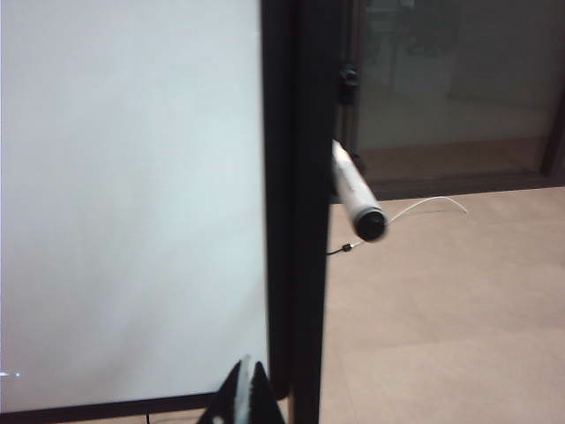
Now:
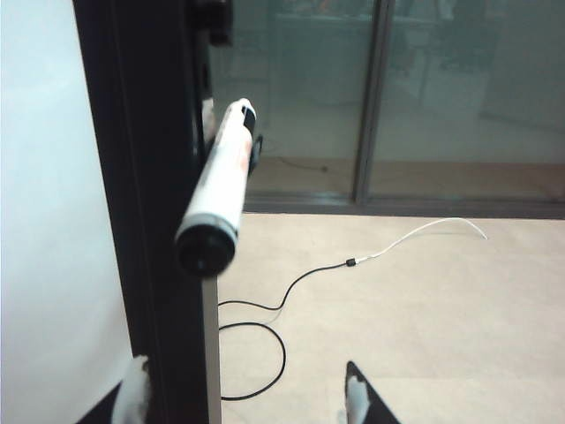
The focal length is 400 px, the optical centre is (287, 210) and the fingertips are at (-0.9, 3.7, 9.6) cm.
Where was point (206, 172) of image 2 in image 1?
[345, 183]
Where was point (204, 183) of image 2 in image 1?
[352, 189]
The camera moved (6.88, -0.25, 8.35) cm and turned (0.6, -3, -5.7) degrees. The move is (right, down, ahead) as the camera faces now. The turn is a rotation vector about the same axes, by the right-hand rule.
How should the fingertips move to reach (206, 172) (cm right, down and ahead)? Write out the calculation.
In image 1: (345, 183)
Lens distortion: small
Corrected for the turn = (345, 183) rotated by (-0.6, 3, 5.7) degrees = (369, 194)
Disparity in x = 369 - 206 = 163 px
Pixels from centre = 369 - 287 = 82 px
Depth = (focal length × move right - pixels from centre × move ahead) / disparity = (400 × 6.88 - 82 × 8.35) / 163 = (2752 - 684.7) / 163 = 2067.3 / 163 = 12.7 cm
Right of the camera = (x - centre x) × depth / focal length = (206 - 287) × 12.7 / 400 = -2.6 cm
Down from the camera = (y - centre y) × depth / focal length = (172 - 210) × 12.7 / 400 = -1.2 cm
From the fingertips = (right, down, depth) - fingertips = (-2.6, -1.2, 12.7) - (-0.9, 3.7, 9.6) = (-1.7, -4.9, 3.1) cm
Would closing now pinch that exact spot? no
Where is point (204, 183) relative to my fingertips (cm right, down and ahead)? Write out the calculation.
In image 1: (352, 189)
Lens distortion: small
Corrected for the turn = (352, 189) rotated by (-0.6, 3, 5.7) degrees = (375, 201)
Disparity in x = 375 - 204 = 171 px
Pixels from centre = 375 - 287 = 88 px
Depth = (focal length × move right - pixels from centre × move ahead) / disparity = (400 × 6.88 - 88 × 8.35) / 171 = (2752 - 734.8) / 171 = 2017.2 / 171 = 11.8 cm
Right of the camera = (x - centre x) × depth / focal length = (204 - 287) × 11.8 / 400 = -2.4 cm
Down from the camera = (y - centre y) × depth / focal length = (183 - 210) × 11.8 / 400 = -0.8 cm
From the fingertips = (right, down, depth) - fingertips = (-2.4, -0.8, 11.8) - (-0.9, 3.7, 9.6) = (-1.5, -4.5, 2.2) cm
Would closing now pinch that exact spot? no
